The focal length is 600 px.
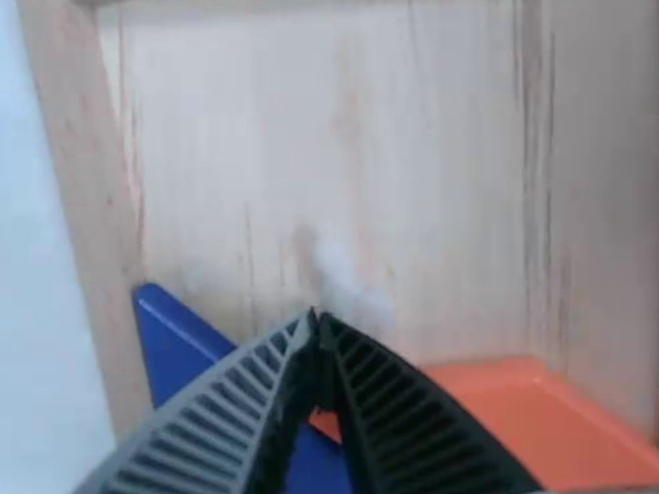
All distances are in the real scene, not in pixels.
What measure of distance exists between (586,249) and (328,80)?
0.07 metres

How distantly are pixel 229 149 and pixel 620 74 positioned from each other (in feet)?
0.29

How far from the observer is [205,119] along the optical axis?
0.14 meters

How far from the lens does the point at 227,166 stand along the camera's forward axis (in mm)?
144

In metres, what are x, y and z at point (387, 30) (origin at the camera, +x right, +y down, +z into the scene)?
(0.013, -0.047, 0.131)

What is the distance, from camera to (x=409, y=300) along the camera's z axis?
0.15 metres

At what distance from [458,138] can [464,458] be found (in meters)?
0.07

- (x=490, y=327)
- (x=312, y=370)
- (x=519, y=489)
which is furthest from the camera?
(x=490, y=327)

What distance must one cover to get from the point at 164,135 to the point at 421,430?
0.09m

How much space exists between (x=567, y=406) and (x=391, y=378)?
5.8 centimetres

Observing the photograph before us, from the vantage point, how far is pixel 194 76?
138 mm

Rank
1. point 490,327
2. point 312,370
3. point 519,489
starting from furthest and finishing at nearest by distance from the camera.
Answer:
point 490,327, point 312,370, point 519,489

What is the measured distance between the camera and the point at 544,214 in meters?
0.14

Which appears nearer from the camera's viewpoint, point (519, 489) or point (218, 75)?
point (519, 489)

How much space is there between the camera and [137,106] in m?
0.14

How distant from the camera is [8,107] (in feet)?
0.47

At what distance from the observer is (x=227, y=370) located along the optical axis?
11.0cm

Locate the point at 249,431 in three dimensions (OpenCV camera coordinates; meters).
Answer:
(-0.012, 0.029, 0.096)

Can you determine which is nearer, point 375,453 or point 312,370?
point 375,453

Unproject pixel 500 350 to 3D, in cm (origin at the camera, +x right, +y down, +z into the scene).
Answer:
(4.2, 2.5, 14.9)

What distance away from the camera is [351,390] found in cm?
10.7

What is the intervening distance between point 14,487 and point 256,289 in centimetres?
8.6

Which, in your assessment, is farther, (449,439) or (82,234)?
(82,234)
